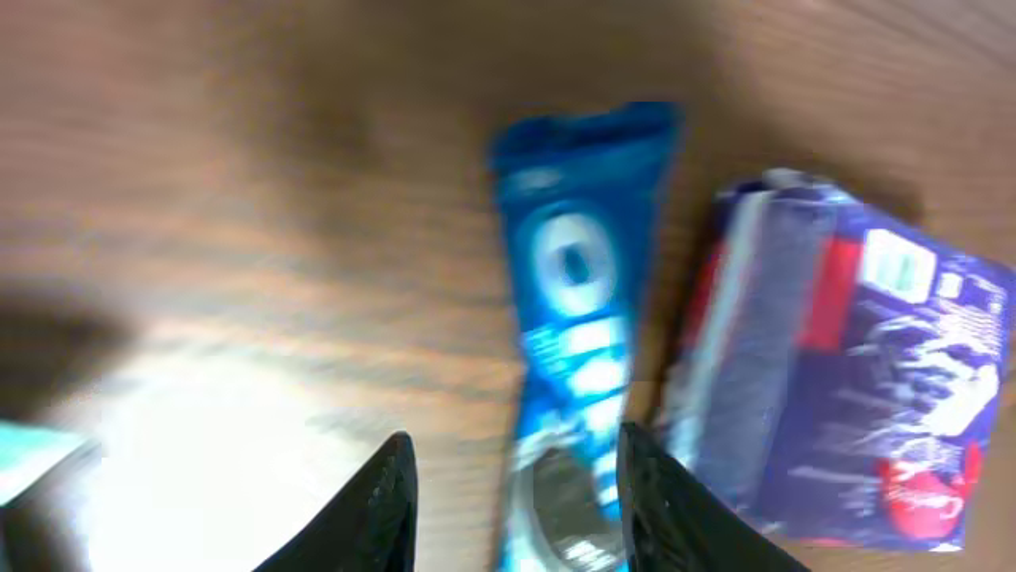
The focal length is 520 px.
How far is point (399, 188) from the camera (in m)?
0.17
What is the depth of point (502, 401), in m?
0.19
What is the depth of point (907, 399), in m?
0.18
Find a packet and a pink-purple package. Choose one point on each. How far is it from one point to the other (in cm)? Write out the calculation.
Packet: pixel (580, 166), depth: about 16.7 cm
Pink-purple package: pixel (831, 402), depth: about 17.3 cm
Offset in the image plane: about 11.7 cm
Depth offset = 17.3 - 16.7 = 0.6 cm
Distance = sqrt(offset in the image plane^2 + depth offset^2) = sqrt(11.7^2 + 0.6^2) = 11.7 cm
